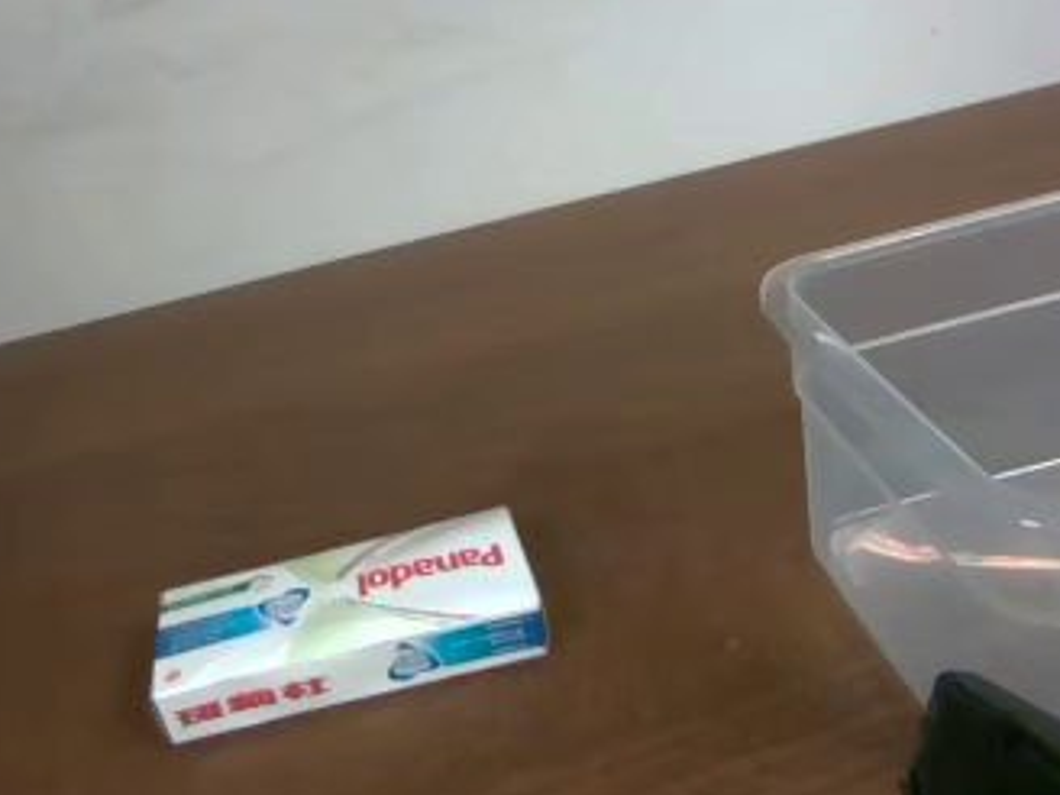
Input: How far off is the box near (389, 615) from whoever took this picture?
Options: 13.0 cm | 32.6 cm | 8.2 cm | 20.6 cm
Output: 32.6 cm
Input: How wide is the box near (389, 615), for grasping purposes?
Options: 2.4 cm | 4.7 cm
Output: 4.7 cm
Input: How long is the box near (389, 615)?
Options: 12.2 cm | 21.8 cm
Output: 12.2 cm
